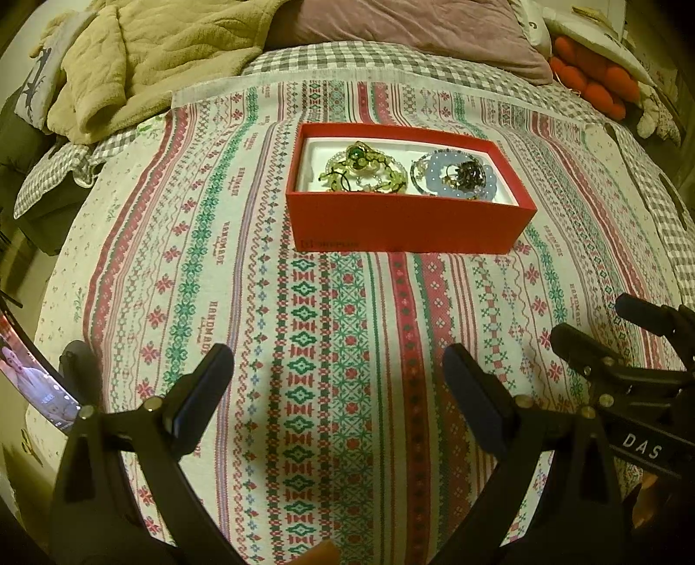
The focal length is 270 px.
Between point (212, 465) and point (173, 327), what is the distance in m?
0.102

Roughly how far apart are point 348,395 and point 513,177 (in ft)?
0.686

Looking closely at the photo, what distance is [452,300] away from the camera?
18.0cm

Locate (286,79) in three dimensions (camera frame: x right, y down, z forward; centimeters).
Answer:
(-7.2, -28.3, 30.9)

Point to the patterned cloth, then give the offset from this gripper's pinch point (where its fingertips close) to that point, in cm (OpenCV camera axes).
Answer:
[329,347], offset (-0.4, 1.1, 3.3)

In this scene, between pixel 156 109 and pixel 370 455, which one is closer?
pixel 370 455

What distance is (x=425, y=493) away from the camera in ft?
0.369

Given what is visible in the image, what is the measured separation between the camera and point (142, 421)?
0.056 meters

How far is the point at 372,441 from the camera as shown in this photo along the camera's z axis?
13.2 centimetres

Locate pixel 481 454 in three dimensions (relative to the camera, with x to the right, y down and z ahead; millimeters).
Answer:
(92, 114, 123)

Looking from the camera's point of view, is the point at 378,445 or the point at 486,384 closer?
the point at 486,384

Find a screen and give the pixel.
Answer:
[39, 386]

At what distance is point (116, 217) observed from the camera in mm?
247

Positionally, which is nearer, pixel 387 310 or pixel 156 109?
pixel 387 310

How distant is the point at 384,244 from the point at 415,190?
0.156 feet

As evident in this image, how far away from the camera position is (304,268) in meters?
0.189

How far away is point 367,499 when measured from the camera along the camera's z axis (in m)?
0.113

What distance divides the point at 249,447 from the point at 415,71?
51.4 centimetres

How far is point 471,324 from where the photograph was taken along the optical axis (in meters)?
0.170
